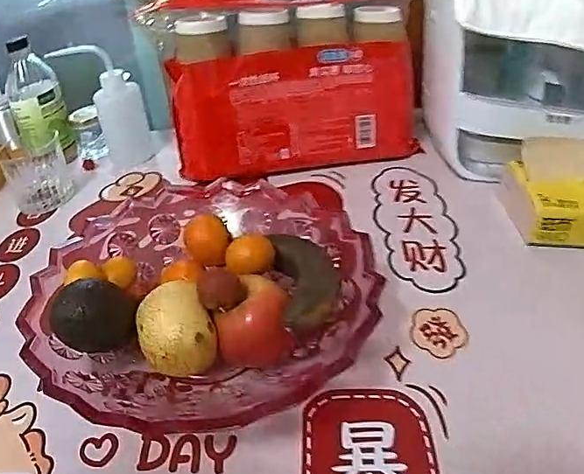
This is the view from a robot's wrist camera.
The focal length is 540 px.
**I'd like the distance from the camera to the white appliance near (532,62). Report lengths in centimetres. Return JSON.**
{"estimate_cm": 54}

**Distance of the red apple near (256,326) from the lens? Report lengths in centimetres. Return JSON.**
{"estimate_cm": 37}

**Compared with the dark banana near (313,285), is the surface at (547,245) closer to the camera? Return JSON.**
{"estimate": false}

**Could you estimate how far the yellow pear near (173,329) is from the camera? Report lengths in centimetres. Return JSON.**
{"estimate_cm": 36}

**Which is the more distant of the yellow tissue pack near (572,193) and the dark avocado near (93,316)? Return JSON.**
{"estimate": "yellow tissue pack"}

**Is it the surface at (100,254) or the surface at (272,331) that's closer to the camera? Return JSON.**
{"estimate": "surface at (272,331)"}

